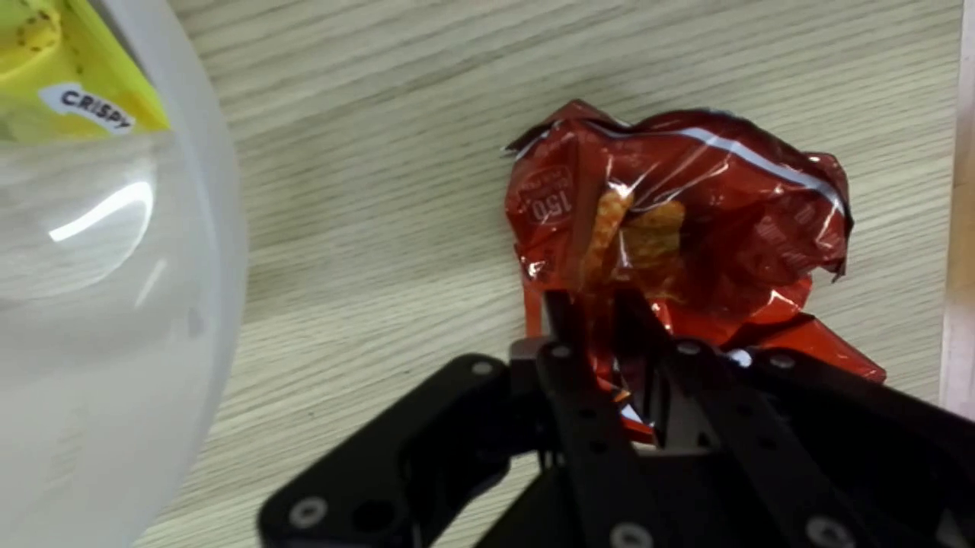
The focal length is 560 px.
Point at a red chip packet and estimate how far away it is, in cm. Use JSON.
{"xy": [672, 206], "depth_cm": 15.7}
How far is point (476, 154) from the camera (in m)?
0.192
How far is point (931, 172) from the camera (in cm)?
21.8
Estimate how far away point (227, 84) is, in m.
0.175
